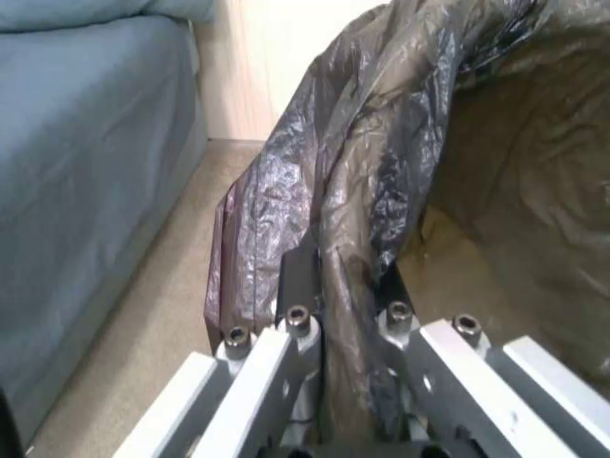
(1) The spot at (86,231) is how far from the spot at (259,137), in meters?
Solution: 0.502 meters
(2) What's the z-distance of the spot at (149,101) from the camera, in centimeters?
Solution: 53.7 centimeters
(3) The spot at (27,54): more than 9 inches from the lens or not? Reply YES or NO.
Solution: YES
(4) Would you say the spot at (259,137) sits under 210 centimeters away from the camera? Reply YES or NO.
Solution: YES
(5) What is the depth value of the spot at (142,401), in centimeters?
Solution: 44.6 centimeters
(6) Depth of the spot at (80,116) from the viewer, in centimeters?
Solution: 41.0 centimeters
